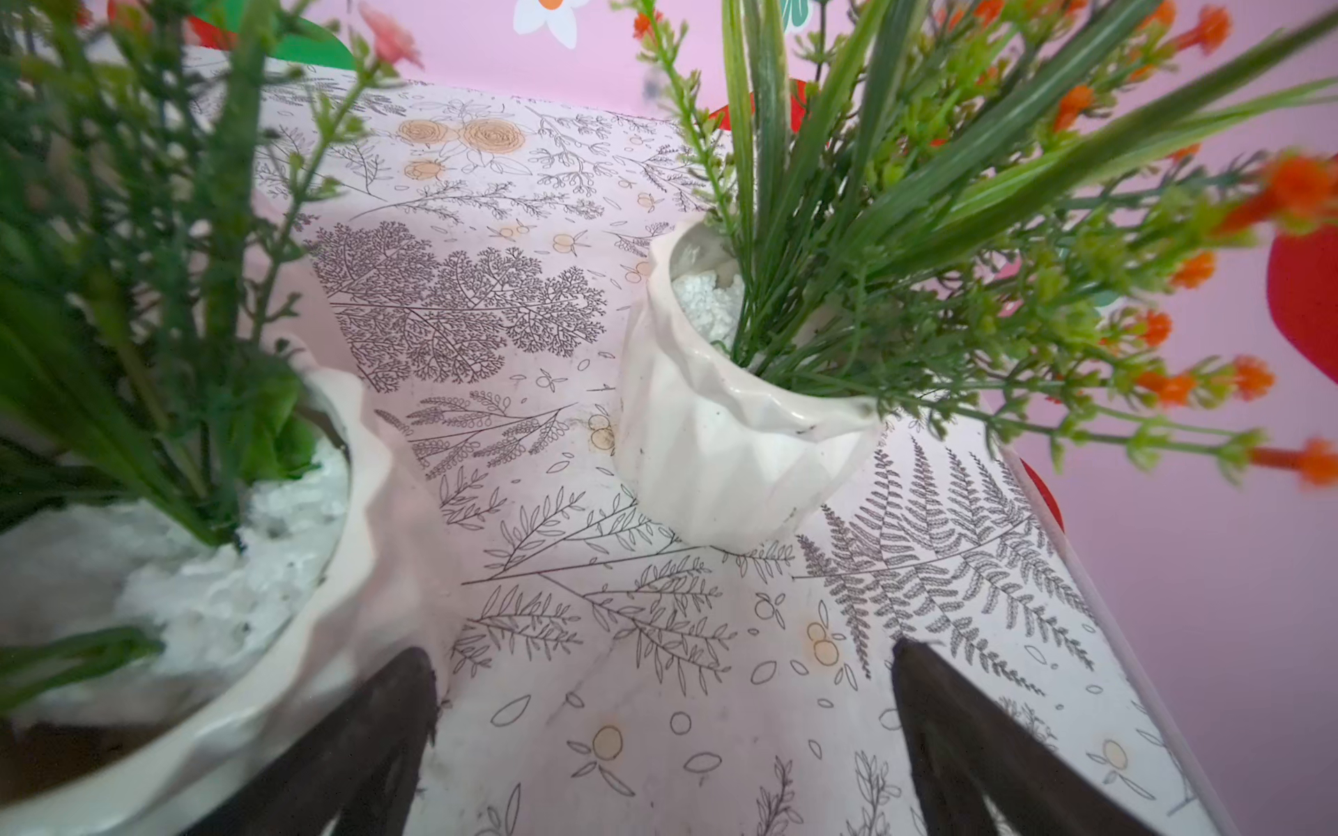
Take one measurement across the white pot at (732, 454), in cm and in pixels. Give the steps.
Actual size ≈ 8.1 cm
Edges: (629, 320), (811, 512)
Size in pixels = √((811 − 629)² + (512 − 320)²) = 265 px
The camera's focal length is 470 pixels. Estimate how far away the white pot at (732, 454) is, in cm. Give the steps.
Depth = focal length × actual size / size in pixels = 470 × 8.1 / 265 = 14.4 cm
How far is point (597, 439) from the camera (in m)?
0.195
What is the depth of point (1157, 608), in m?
0.228
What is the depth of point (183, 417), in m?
0.085
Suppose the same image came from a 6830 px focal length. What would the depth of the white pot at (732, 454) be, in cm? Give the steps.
Depth = focal length × actual size / size in pixels = 6830 × 8.1 / 265 = 208.8 cm
